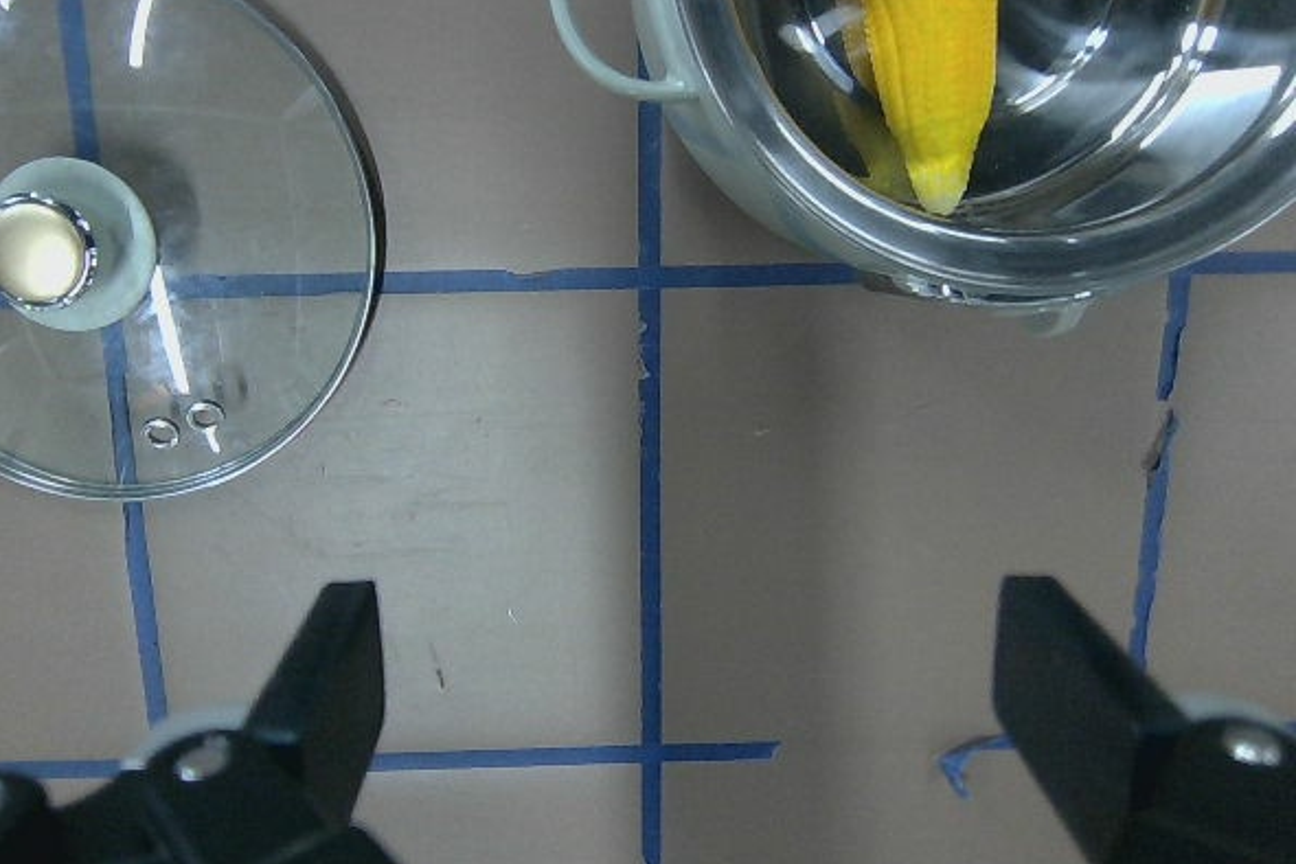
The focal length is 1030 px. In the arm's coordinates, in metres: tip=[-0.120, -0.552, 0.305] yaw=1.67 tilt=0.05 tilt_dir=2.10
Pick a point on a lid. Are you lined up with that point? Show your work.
Lid: at (123, 255)
Spot straight below the gripper: (622, 318)
Offset right in the image ≈ -0.198 m
Offset up in the image ≈ 0.037 m
Image right, in the arm's axes = (cos(yaw), sin(yaw)) = (cos(1.67), sin(1.67)) = (-0.099, 0.995)
Image up, in the arm's axes = (-sin(yaw), cos(yaw)) = (-0.995, -0.099)
Move = offset right * image right + offset up * image up = -0.198 * (-0.099, 0.995) + 0.037 * (-0.995, -0.099) = (-0.017, -0.201) m
New position = tip + move = (-0.120, -0.552) + (-0.017, -0.201) = (-0.137, -0.753) m
Length of the move = sqrt((-0.017)^2 + (-0.201)^2) = 0.202 m
Lined up (within 0.02 m)? 0.202 >= 0.02, so no
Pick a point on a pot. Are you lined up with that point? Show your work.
Pot: at (663, 93)
Spot straight below the gripper: (622, 318)
Offset right in the image ≈ 0.010 m
Offset up in the image ≈ 0.090 m
Image right, in the arm's axes = (cos(yaw), sin(yaw)) = (cos(1.67), sin(1.67)) = (-0.099, 0.995)
Image up, in the arm's axes = (-sin(yaw), cos(yaw)) = (-0.995, -0.099)
Move = offset right * image right + offset up * image up = 0.010 * (-0.099, 0.995) + 0.090 * (-0.995, -0.099) = (-0.091, 0.001) m
New position = tip + move = (-0.120, -0.552) + (-0.091, 0.001) = (-0.211, -0.551) m
Length of the move = sqrt((-0.091)^2 + 0.001^2) = 0.091 m
Lined up (within 0.02 m)? 0.091 >= 0.02, so no
